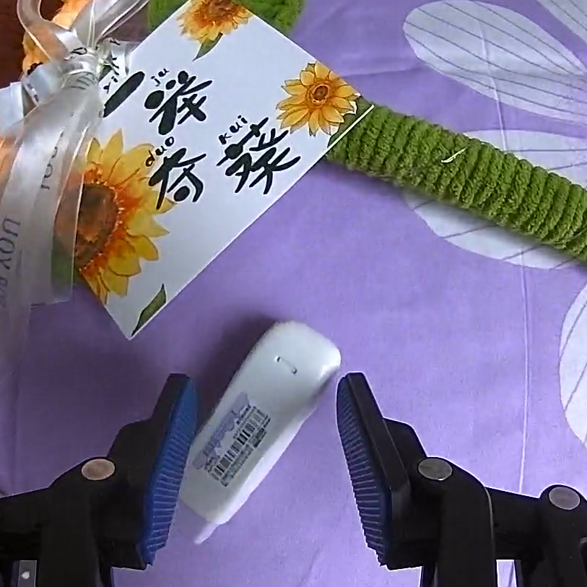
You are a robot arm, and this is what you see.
Okay, the printed card located at 199,152 versus the white correction-tape dispenser located at 261,430: which one's closer to the camera?
=> the white correction-tape dispenser
Give your best guess for how wide the white correction-tape dispenser located at 261,430 is. Answer in centimeters.
=> approx. 2.4 centimetres
